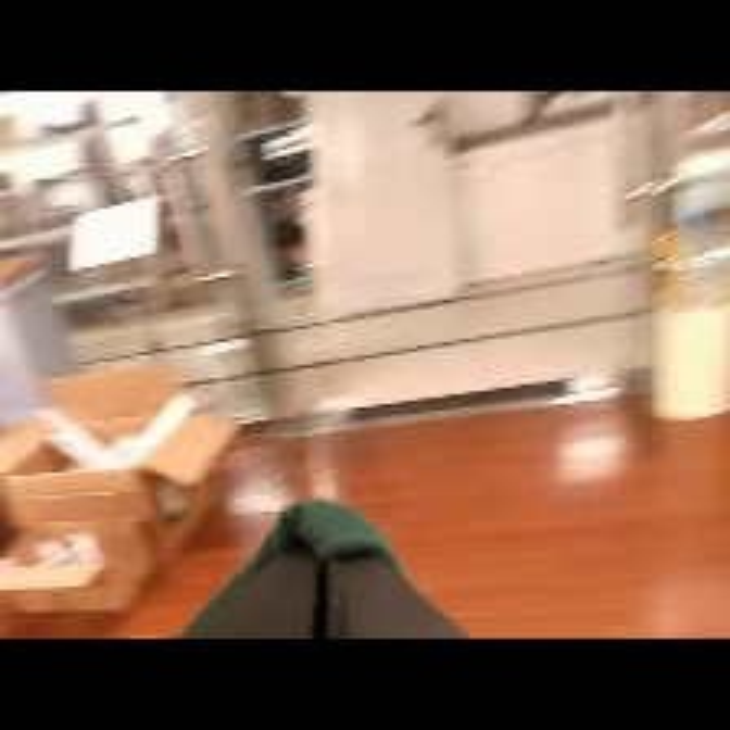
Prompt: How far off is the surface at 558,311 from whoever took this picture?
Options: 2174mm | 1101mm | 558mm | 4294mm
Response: 1101mm

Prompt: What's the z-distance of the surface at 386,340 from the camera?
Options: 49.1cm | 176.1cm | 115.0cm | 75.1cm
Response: 115.0cm

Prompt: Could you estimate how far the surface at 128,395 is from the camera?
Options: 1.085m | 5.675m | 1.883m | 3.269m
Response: 1.085m

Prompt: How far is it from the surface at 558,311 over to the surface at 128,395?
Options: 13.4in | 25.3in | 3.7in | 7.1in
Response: 25.3in

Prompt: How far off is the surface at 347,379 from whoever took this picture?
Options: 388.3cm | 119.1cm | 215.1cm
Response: 119.1cm

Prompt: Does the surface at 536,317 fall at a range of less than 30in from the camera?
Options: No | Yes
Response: No

